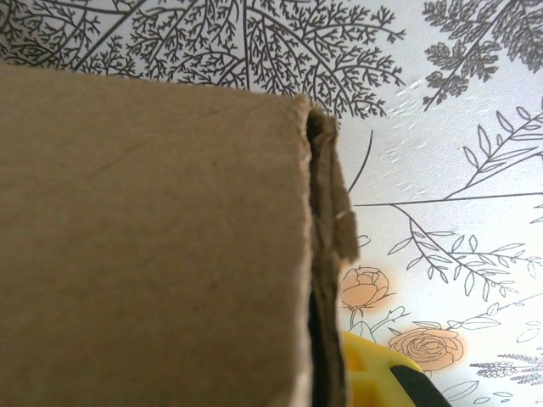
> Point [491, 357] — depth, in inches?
Somewhere near 4.8in.
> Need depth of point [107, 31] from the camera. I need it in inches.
Somewhere near 3.2in.
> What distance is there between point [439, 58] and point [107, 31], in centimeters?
My estimate is 7.9cm.
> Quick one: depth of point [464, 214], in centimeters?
It's about 9.3cm away.
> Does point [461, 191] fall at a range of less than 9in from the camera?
Yes
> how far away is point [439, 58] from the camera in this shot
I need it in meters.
The camera is 0.074m from point [439, 58].
